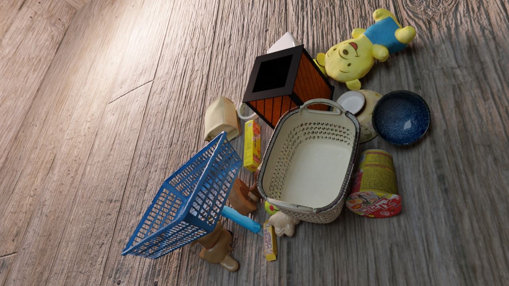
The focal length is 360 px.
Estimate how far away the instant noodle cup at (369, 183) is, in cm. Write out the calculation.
Endpoints: (373, 149), (373, 217)
True size ≈ 13.6 cm
Size in pixels = 217 - 149 = 68 px
Distance = focal length · true size / size in pixels = 360 · 13.6 / 68 = 72.0 cm
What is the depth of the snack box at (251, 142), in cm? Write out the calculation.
Endpoints: (253, 120), (252, 171)
True size ≈ 14.3 cm
Size in pixels = √((253 - 252)² + (171 - 120)²) = 51 px
Distance = focal length · true size / size in pixels = 360 · 14.3 / 51 = 100.9 cm
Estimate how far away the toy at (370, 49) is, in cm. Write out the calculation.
Endpoints: (324, 75), (393, 14)
True size ≈ 22.7 cm
Size in pixels = √((393 - 324)² + (75 - 14)²) = 92 px
Distance = focal length · true size / size in pixels = 360 · 22.7 / 92 = 88.8 cm
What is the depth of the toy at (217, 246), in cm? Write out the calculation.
Endpoints: (207, 234), (236, 270)
True size ≈ 11.3 cm
Size in pixels = √((236 - 207)² + (270 - 234)²) = 46 px
Distance = focal length · true size / size in pixels = 360 · 11.3 / 46 = 88.4 cm
